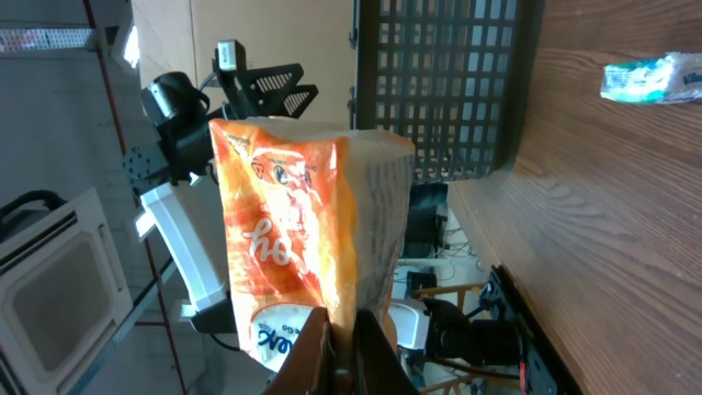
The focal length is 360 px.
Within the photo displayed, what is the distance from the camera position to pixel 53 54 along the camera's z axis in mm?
2767

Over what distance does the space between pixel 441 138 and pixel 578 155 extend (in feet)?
0.67

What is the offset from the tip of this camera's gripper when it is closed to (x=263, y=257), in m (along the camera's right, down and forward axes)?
(-0.025, -0.017, 0.011)

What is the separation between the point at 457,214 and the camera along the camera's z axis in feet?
2.69

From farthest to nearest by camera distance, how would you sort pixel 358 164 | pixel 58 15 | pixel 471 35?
pixel 58 15
pixel 471 35
pixel 358 164

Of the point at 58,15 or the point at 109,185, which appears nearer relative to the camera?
the point at 58,15

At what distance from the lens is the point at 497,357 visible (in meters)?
0.54

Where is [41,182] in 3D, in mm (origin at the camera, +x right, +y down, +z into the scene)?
(-2475, -107, 2842)

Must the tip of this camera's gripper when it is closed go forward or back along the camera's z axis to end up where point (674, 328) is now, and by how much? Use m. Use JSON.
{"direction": "forward", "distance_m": 0.192}

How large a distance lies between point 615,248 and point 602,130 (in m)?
0.12

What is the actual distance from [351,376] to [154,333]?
4122 millimetres

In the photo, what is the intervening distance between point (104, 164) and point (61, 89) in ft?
2.14

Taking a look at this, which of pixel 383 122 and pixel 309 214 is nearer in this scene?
pixel 309 214

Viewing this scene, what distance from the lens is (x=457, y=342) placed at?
53.6 cm

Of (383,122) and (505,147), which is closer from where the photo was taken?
(383,122)

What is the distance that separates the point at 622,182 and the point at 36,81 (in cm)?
374.1

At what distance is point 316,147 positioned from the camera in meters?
0.08

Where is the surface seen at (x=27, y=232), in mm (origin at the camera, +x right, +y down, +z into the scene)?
(-1430, 161, 1575)

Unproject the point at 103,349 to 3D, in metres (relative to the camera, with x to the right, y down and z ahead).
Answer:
(-1.484, 0.933, 2.141)

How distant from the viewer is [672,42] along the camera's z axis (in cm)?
29.7

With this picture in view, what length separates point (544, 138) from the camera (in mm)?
479

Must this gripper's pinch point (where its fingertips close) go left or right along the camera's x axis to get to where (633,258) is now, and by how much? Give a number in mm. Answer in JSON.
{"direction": "right", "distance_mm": 267}

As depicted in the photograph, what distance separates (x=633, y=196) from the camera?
1.084 ft

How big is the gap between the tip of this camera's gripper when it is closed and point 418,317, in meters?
0.49

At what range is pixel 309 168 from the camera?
81 millimetres

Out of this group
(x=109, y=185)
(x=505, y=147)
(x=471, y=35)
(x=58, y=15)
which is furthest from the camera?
(x=109, y=185)

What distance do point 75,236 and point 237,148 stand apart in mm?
2216
